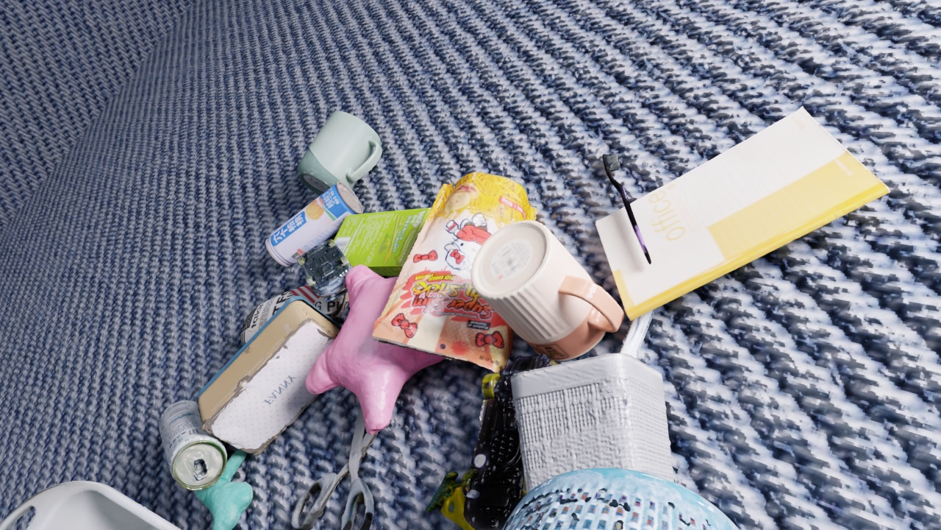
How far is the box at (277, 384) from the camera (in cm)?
75.3
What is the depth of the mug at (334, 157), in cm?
96.1
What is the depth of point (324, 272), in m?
0.791
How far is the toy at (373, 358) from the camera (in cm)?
68.3
